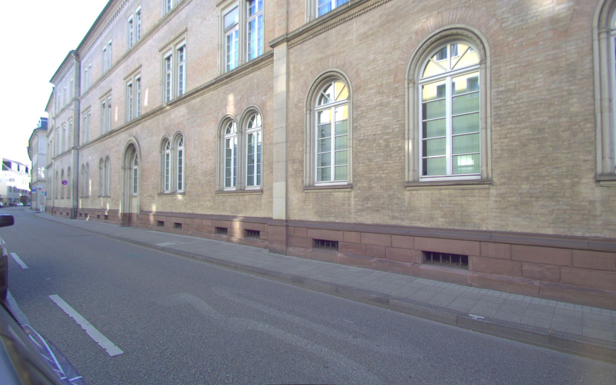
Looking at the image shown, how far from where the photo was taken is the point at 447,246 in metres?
5.80

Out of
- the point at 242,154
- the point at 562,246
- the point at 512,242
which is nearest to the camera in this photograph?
the point at 562,246

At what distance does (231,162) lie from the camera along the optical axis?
38.2ft

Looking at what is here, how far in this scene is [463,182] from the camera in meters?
5.66

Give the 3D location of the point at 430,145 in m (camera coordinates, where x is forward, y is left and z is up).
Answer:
(6.79, -2.70, 0.96)

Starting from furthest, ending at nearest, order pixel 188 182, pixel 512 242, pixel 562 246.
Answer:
pixel 188 182 > pixel 512 242 > pixel 562 246

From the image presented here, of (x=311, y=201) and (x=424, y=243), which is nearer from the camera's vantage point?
(x=424, y=243)

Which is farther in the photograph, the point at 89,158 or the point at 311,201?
the point at 89,158

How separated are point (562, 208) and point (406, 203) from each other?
2478 millimetres

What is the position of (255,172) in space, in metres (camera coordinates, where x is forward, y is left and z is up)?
(10.72, 1.60, 0.63)

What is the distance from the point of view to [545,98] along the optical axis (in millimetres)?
4913

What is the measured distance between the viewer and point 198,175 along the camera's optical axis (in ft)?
42.5

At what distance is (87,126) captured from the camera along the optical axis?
26.1 meters

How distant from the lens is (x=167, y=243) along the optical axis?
37.5 ft

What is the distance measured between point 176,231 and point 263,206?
588 centimetres

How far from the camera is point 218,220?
11.7m

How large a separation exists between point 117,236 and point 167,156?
4334 mm

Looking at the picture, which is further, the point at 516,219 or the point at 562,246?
the point at 516,219

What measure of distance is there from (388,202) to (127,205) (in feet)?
58.6

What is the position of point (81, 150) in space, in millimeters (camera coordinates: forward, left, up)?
(26821, 18539, 3289)

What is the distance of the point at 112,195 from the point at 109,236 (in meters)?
7.39

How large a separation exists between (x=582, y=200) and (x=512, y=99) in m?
1.79

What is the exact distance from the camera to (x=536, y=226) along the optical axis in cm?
497
